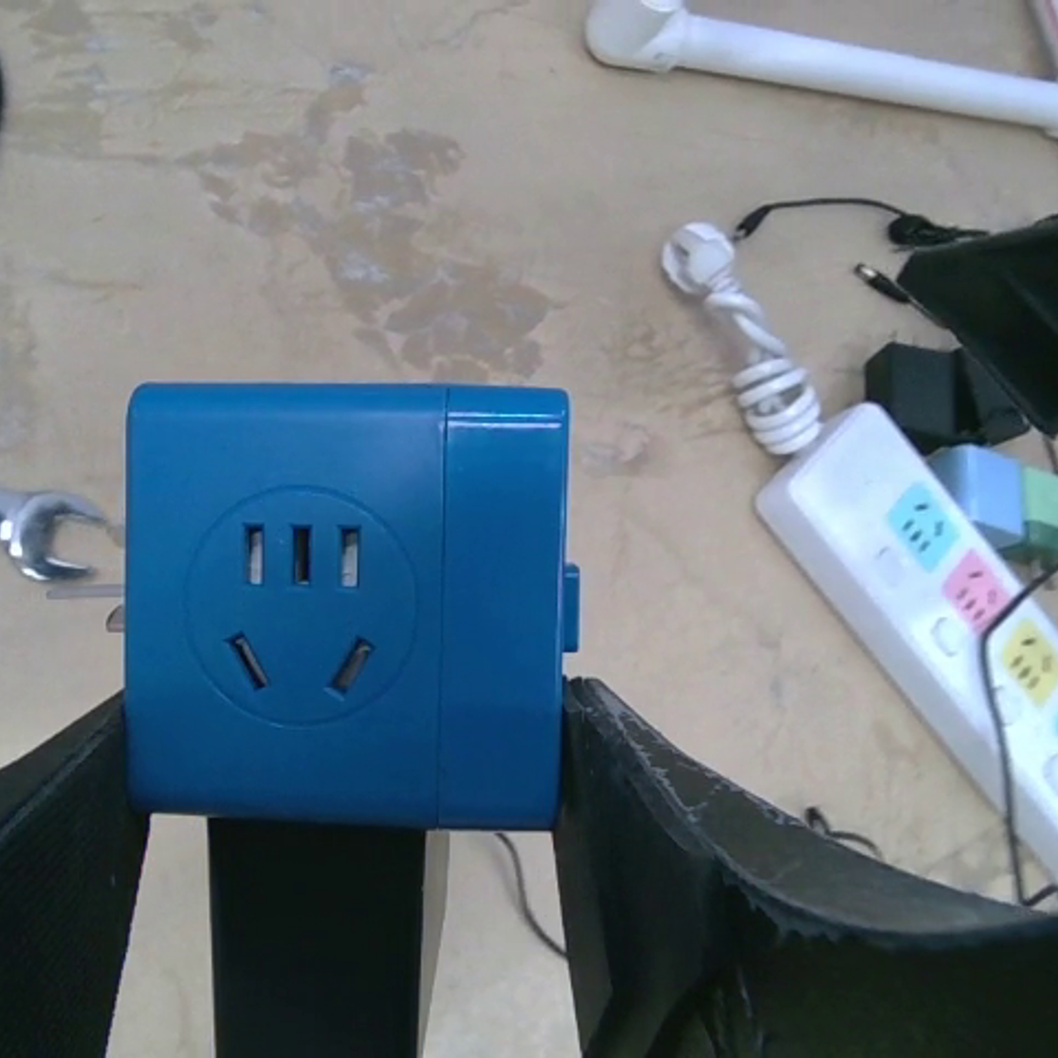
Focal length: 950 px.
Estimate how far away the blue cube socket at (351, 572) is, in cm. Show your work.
Actual size: about 5.6 cm
Edges: (351, 384), (351, 821)
Apparent size = 821 - 384 = 437 px
Distance from the camera = focal length * actual size / apparent size = 950 * 5.6 / 437 = 12.2 cm
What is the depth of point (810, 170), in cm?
52.7
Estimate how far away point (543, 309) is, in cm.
43.8
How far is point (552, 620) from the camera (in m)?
0.119
